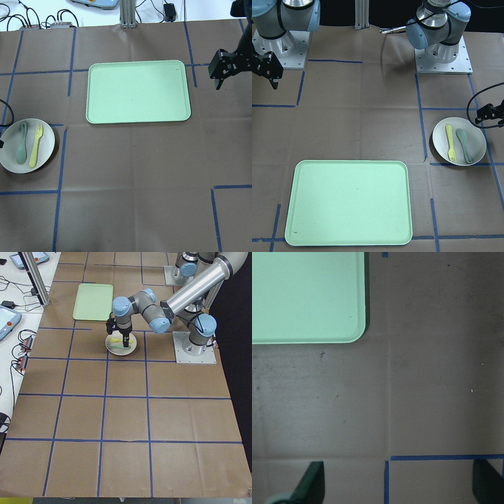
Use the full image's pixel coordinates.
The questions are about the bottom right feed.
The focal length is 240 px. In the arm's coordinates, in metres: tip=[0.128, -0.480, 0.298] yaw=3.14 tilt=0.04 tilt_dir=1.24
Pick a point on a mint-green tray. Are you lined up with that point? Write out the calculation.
Mint-green tray: pixel (283, 294)
Spot straight below the gripper: (388, 388)
Offset right in the picture ≈ -0.179 m
Offset up in the picture ≈ 0.173 m
Picture right, in the arm's axes = (cos(yaw), sin(yaw)) = (cos(3.14), sin(3.14)) = (-1.000, 0.002)
Picture up, in the arm's axes = (-sin(yaw), cos(yaw)) = (-0.002, -1.000)
Move = offset right · picture right + offset up · picture up = -0.179 · (-1.000, 0.002) + 0.173 · (-0.002, -1.000) = (0.179, -0.173) m
Goal = tip + move = (0.128, -0.480) + (0.179, -0.173) = (0.307, -0.653) m
Distance to move = √(0.179² + (-0.173)²) = 0.249 m
Lined up (within 0.02 m)? 0.249 ≥ 0.02, so no
